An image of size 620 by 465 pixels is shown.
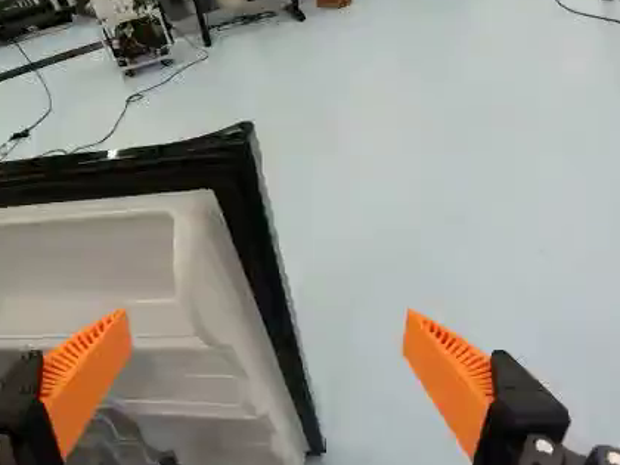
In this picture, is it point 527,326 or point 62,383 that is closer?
point 62,383

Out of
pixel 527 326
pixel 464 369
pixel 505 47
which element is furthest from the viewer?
pixel 505 47

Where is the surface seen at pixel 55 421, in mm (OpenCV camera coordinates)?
(-86, 64, 107)

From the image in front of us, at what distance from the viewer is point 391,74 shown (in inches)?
89.21

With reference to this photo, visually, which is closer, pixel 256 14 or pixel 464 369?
pixel 464 369

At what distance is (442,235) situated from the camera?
1.289 metres

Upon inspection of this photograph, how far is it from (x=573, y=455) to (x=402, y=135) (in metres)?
1.781

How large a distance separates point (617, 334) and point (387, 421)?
0.659m

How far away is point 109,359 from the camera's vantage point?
0.149 metres

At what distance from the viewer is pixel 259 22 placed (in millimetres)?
3454

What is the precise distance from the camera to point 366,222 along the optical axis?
1.367 metres

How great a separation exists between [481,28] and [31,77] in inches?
159.12

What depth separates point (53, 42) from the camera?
410.8 cm

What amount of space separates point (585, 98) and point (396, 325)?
1636mm

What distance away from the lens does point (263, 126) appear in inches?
78.14

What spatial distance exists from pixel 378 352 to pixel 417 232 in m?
0.503

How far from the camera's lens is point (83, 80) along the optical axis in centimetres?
298.9

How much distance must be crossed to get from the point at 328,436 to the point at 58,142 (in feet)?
7.975

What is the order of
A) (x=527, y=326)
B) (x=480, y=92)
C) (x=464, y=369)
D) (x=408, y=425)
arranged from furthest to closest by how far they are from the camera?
(x=480, y=92) > (x=527, y=326) > (x=408, y=425) > (x=464, y=369)

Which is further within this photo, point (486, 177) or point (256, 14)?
point (256, 14)

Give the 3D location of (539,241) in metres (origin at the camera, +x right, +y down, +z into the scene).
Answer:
(0.747, 0.032, 1.239)

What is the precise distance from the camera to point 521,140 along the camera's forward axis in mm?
1655

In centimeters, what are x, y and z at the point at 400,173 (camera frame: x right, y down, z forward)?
(38.1, -24.8, 156.3)
